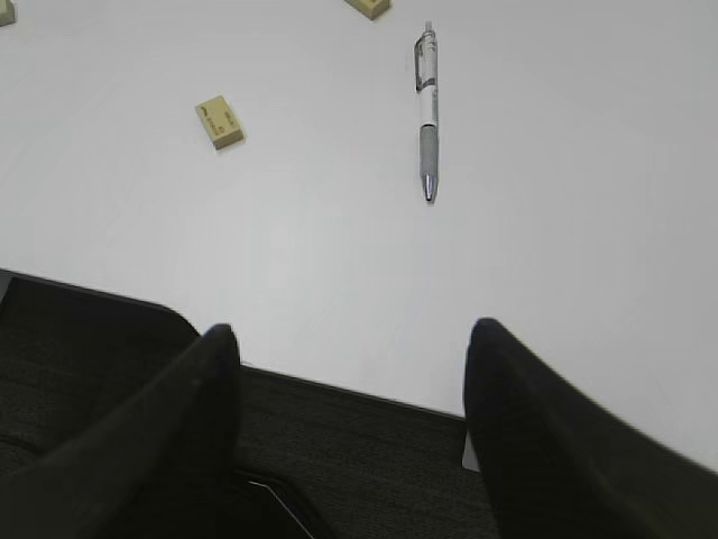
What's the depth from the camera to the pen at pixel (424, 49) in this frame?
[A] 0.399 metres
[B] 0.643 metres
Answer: [A] 0.399 metres
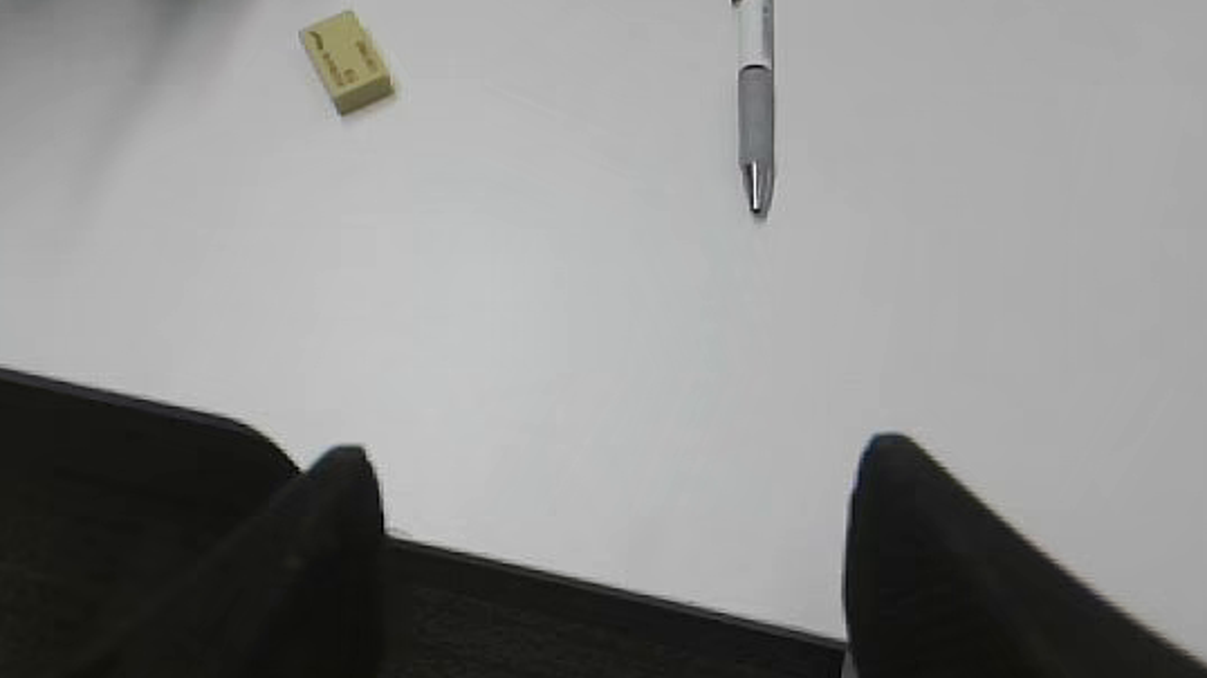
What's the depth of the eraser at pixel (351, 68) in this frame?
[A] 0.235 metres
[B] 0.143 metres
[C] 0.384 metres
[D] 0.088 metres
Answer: [C] 0.384 metres
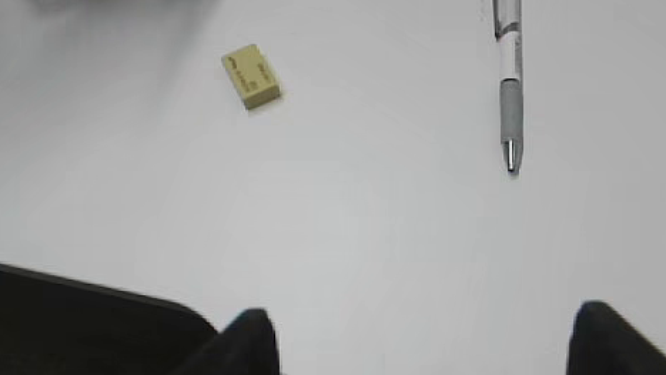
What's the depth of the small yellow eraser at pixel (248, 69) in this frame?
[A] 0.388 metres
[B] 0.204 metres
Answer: [A] 0.388 metres
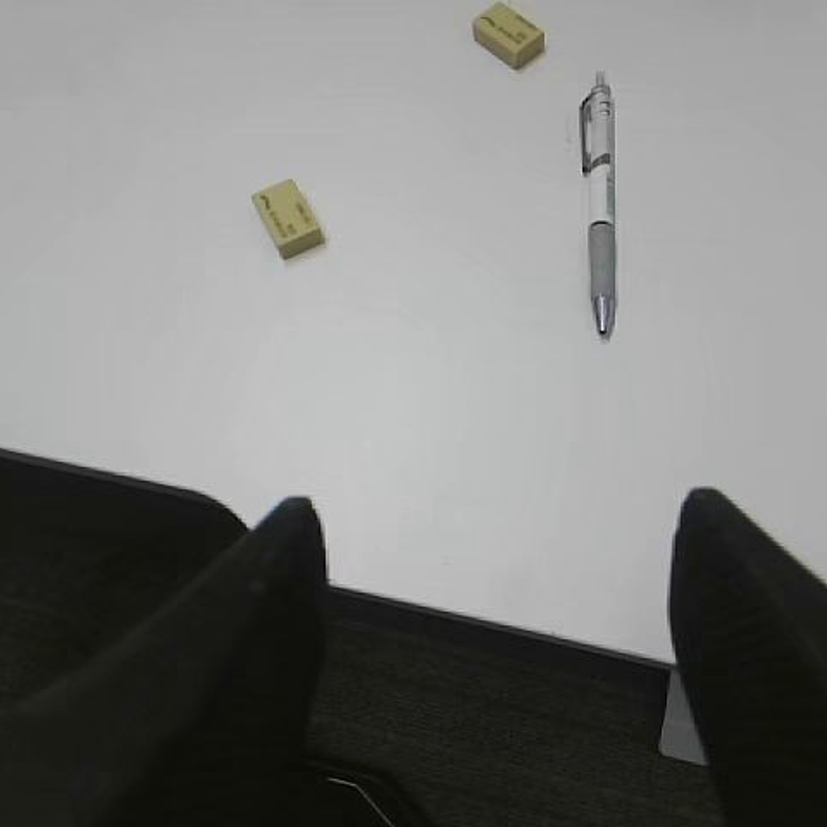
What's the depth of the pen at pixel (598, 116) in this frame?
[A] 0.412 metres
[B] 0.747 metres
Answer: [A] 0.412 metres
